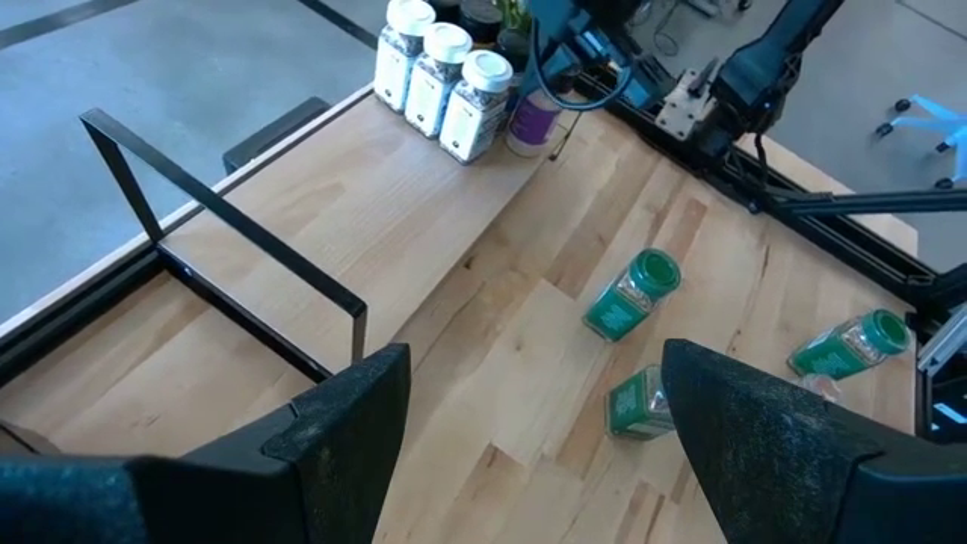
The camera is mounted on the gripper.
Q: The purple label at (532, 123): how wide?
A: 1.6 inches
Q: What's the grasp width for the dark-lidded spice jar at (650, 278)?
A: 1.8 inches
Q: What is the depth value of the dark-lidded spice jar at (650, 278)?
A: 16.8 inches
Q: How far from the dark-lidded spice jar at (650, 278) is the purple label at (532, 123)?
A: 8.2 inches
